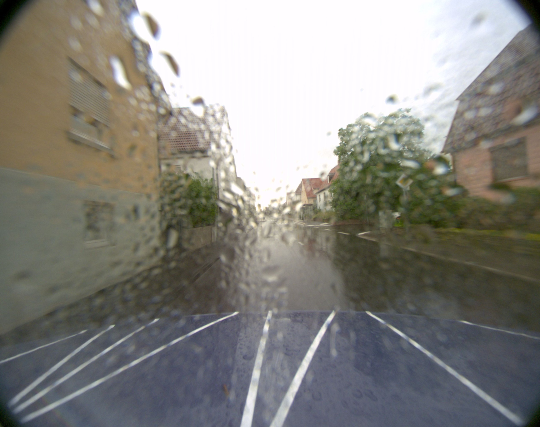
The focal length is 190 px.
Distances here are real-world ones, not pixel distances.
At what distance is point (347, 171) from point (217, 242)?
20.0 meters

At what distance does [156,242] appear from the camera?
5.61 m

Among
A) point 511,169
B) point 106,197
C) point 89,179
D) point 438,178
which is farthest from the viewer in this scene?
point 438,178

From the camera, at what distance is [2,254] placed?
2365 millimetres

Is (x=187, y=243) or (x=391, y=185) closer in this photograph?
(x=187, y=243)

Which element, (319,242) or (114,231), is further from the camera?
(319,242)

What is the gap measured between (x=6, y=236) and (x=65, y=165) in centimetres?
138

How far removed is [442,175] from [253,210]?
29338mm

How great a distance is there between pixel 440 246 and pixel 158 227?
1032cm

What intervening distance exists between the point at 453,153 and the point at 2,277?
14060mm

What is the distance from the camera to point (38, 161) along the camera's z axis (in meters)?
2.84

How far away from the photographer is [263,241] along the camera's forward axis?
37.6 ft

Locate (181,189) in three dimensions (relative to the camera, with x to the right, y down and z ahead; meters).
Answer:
(-3.54, -1.02, 7.52)

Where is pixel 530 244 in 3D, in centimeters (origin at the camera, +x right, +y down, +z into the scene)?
(696, 77, 507)

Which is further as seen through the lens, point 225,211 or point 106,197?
point 225,211

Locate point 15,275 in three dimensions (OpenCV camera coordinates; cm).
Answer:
(-334, 78, 248)

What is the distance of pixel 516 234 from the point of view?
19.6ft

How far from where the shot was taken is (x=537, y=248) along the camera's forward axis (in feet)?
16.1

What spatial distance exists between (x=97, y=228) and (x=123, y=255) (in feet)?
2.48

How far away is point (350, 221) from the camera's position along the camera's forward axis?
19383mm

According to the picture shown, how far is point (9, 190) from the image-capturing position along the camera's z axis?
248 cm

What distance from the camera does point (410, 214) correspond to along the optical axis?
28.1ft

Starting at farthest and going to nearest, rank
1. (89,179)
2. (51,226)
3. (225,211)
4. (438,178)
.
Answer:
(438,178), (225,211), (89,179), (51,226)
